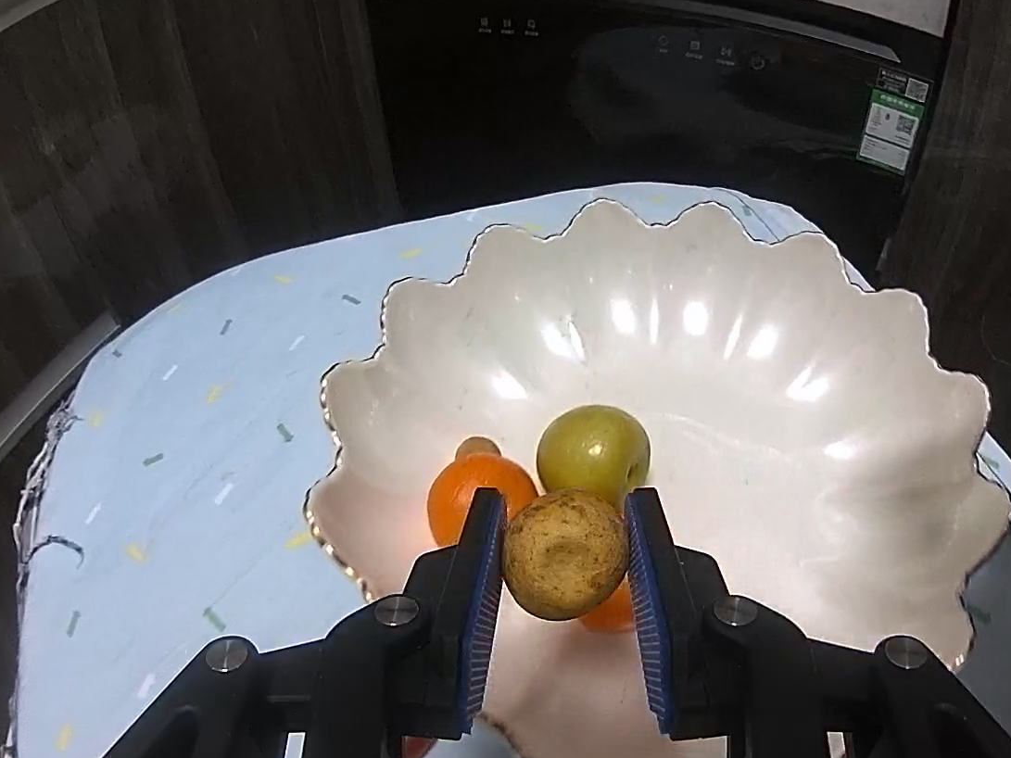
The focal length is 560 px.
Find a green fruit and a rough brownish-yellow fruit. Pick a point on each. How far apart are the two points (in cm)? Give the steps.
Green fruit: at (594, 447), depth: about 21.6 cm
Rough brownish-yellow fruit: at (568, 542), depth: about 10.0 cm
Gap in the image plane: about 1.2 cm
Depth gap = 21.6 - 10.0 = 11.6 cm
Distance = sqrt(gap in the image plane^2 + depth gap^2) = sqrt(1.2^2 + 11.6^2) = 11.7 cm
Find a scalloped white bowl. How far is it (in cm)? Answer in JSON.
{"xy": [815, 447], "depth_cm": 25.8}
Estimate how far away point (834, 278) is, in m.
0.269
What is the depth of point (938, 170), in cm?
36.2
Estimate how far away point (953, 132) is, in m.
0.335
